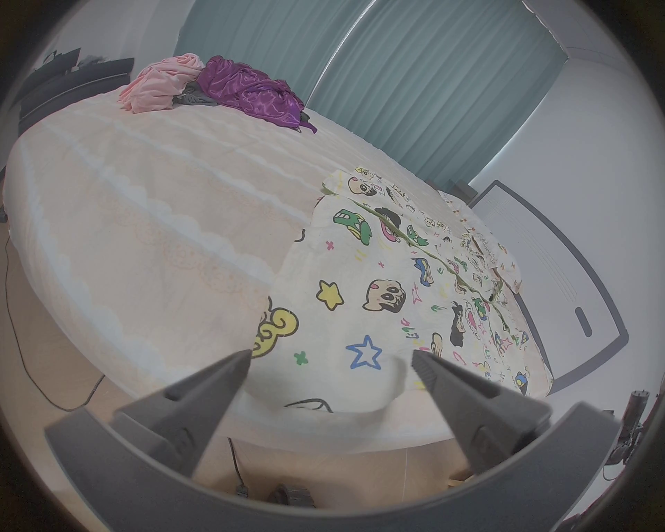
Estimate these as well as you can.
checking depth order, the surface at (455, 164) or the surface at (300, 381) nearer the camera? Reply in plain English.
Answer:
It looks like the surface at (300, 381) is nearer.
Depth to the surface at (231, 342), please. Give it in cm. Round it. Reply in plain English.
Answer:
8 centimetres.
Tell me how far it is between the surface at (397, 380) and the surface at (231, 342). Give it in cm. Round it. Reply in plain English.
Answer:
11 centimetres
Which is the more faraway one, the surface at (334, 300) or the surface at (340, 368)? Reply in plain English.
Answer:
The surface at (334, 300) is the more distant one.
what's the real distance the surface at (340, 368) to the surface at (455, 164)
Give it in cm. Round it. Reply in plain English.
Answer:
My estimate is 201 centimetres.
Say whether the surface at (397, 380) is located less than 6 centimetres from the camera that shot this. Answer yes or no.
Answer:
No.
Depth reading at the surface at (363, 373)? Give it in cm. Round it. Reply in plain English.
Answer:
10 centimetres, roughly.
